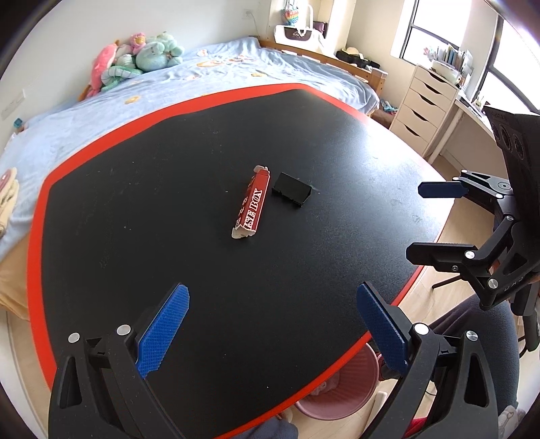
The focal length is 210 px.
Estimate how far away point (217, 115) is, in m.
0.34
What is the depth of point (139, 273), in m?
0.17
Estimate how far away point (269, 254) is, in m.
0.20
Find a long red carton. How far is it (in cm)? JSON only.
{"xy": [252, 207], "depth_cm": 20.6}
